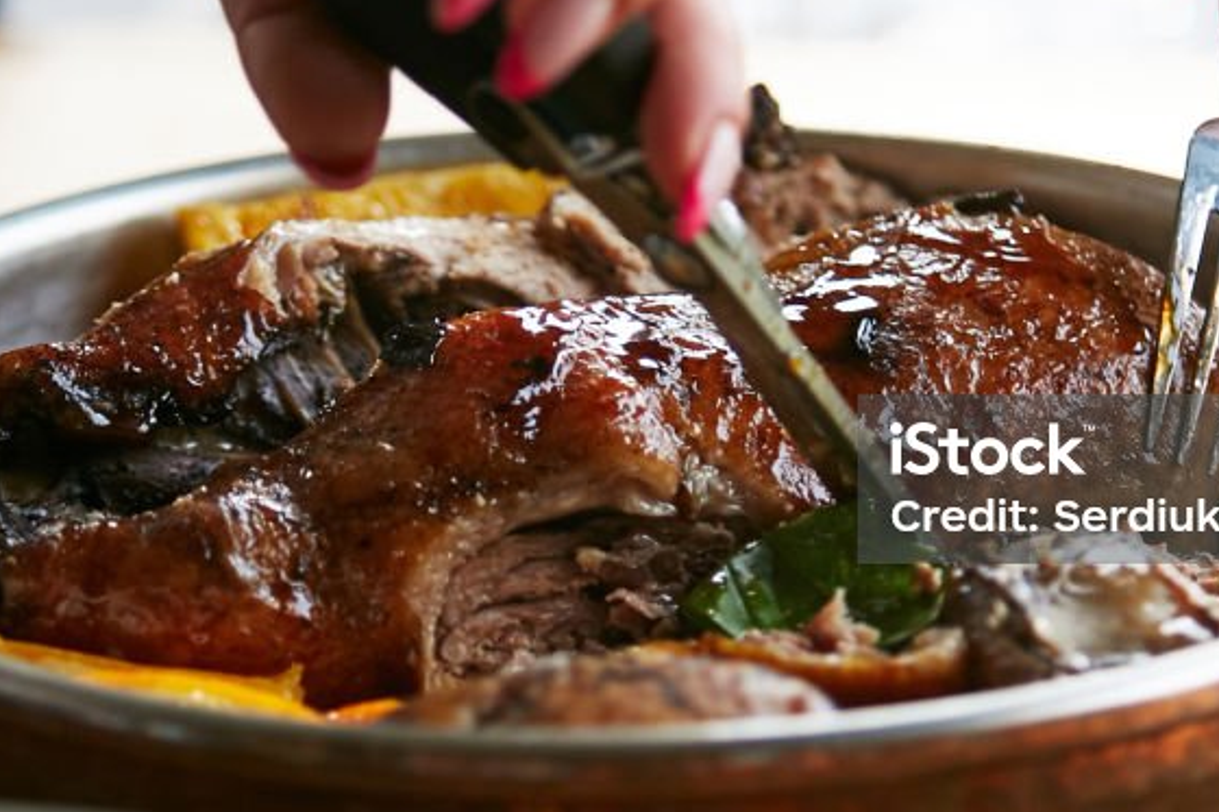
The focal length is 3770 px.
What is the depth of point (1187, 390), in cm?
63.7
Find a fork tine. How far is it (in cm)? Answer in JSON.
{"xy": [1178, 303], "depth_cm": 63.8}
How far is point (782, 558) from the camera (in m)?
0.577
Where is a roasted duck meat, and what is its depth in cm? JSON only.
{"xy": [469, 462], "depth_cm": 58.0}
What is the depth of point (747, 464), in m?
0.589
